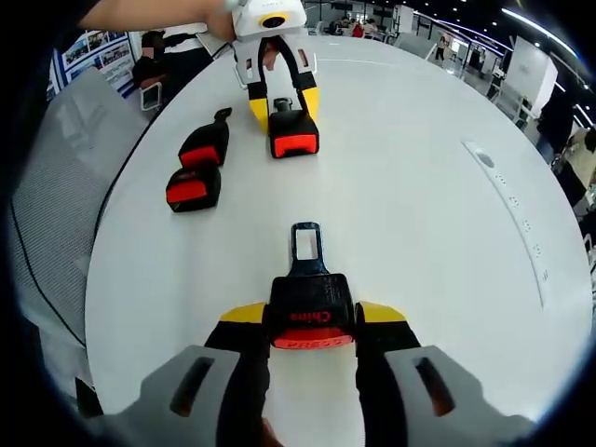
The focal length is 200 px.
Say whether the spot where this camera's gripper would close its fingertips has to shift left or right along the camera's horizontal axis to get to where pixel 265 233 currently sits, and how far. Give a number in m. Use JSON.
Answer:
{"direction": "left", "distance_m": 0.037}

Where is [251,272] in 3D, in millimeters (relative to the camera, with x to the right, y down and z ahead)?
(-41, 39, 148)

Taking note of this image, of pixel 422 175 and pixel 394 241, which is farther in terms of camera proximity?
pixel 422 175

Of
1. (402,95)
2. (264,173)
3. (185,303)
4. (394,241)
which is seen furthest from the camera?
(402,95)

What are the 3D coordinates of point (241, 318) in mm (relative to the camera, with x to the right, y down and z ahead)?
(-31, 49, 88)

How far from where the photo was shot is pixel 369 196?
0.189m

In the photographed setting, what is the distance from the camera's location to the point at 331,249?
6.27 inches

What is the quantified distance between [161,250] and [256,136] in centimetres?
18.5

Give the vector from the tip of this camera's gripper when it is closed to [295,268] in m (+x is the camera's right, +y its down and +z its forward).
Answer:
(-0.010, -0.029, 0.013)

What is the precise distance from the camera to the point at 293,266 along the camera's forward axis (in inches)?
5.52

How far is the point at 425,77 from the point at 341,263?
69.0cm

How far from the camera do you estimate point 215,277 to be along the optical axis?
14.5 cm

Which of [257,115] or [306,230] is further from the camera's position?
[257,115]

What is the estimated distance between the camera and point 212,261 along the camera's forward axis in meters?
0.152

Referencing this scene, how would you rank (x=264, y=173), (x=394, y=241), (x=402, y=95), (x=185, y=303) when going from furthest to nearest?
(x=402, y=95) → (x=264, y=173) → (x=394, y=241) → (x=185, y=303)

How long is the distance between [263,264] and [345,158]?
150mm

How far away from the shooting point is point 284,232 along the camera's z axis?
0.549 ft

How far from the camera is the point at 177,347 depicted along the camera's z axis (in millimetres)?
110

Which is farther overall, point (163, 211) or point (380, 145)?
point (380, 145)

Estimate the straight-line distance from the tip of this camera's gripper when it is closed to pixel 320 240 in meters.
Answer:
0.057

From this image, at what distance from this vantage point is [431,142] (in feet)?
0.812

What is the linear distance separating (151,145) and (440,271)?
0.460 metres

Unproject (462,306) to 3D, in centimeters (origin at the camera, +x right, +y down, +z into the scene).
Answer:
(14.6, 7.8, 12.6)

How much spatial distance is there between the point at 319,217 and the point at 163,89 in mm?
1928

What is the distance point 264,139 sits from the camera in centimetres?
23.9

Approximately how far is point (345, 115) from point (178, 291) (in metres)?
0.312

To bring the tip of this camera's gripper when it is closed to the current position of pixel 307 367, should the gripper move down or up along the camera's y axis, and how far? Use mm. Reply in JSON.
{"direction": "down", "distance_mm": 39}
